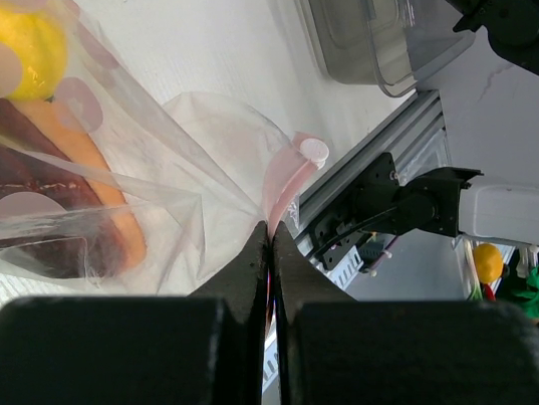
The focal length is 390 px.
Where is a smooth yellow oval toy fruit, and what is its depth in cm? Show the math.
Pixel: (488, 259)
Edges: (475, 266), (503, 259)
Size in the image = √((503 - 475)² + (266 - 259)²) = 29 px
True size ≈ 6.2 cm
Depth = focal length × true size / size in the image = 390 × 6.2 / 29 = 83.4 cm
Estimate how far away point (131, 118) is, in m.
0.314
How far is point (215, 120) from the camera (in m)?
0.367
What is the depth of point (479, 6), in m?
0.356
